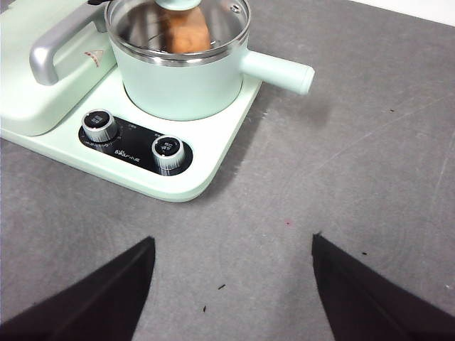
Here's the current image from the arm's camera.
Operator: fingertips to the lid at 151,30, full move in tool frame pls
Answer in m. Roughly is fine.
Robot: 0.10 left, 0.09 up, 0.32 forward
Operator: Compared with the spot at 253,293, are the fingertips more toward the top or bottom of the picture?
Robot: Top
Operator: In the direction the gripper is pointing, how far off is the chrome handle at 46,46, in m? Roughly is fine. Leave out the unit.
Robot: 0.25
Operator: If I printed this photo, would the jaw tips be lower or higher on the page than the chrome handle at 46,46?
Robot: Lower
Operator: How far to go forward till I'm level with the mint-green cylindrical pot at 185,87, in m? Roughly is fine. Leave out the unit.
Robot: 0.24
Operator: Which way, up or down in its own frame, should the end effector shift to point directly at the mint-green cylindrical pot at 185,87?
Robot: up
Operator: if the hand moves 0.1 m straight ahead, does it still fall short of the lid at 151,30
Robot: Yes
